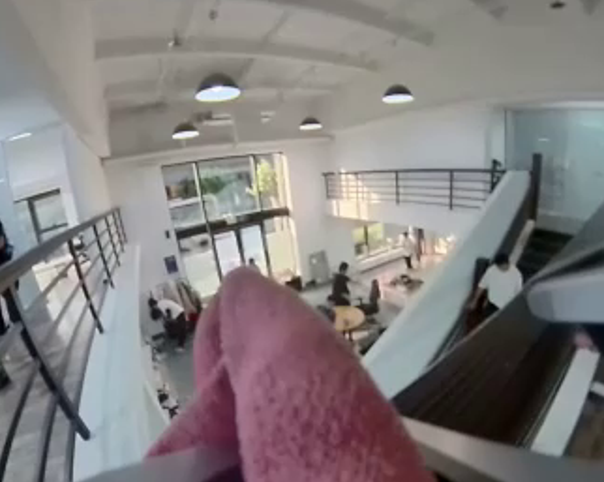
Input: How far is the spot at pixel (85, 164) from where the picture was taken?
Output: around 3.84 m
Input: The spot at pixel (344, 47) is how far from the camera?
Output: around 5.06 m
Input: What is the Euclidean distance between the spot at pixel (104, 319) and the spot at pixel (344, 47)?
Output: around 5.87 m
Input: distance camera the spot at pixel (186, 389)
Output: around 4.78 m
